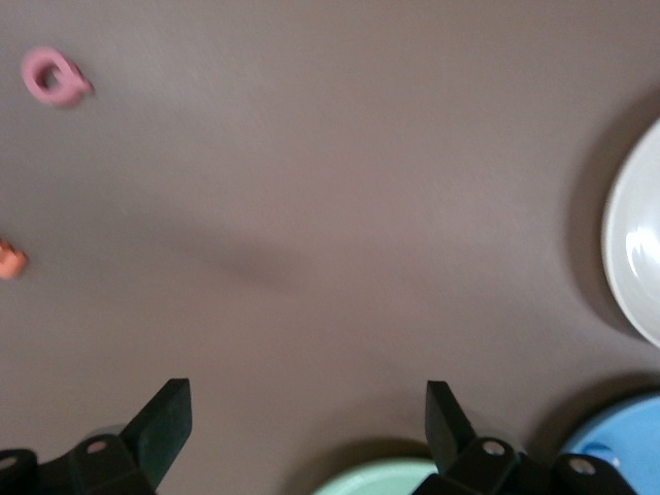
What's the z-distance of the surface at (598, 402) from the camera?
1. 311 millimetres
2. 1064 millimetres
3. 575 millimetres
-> 1. 311 millimetres
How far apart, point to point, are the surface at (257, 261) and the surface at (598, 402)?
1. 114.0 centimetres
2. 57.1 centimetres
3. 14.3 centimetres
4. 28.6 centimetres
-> 4. 28.6 centimetres
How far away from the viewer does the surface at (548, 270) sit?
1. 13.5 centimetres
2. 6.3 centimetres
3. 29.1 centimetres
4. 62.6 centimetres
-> 3. 29.1 centimetres
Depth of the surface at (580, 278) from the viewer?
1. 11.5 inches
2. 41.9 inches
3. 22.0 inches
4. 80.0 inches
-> 1. 11.5 inches
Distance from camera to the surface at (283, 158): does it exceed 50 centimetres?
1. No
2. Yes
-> 1. No
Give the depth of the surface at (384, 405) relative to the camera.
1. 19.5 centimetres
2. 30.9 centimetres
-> 2. 30.9 centimetres
